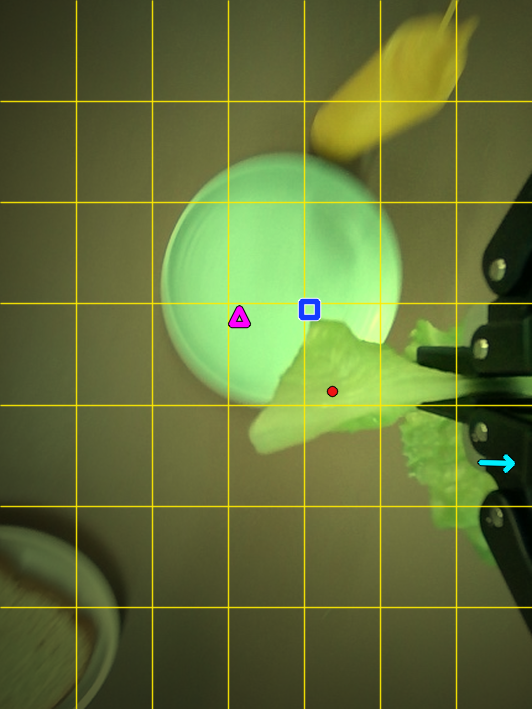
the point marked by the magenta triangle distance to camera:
15.8 in
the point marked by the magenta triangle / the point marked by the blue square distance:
2.4 in
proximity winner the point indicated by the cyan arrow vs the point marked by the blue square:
the point indicated by the cyan arrow
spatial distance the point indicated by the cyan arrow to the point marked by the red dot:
2.4 in
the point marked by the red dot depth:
6.0 in
